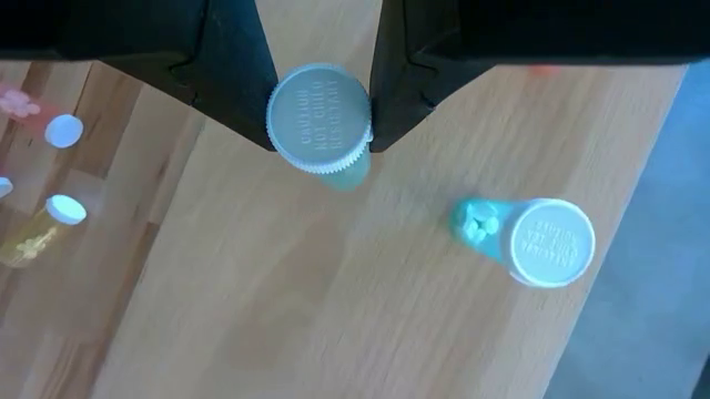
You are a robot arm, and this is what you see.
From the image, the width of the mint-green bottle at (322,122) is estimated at 1 in.
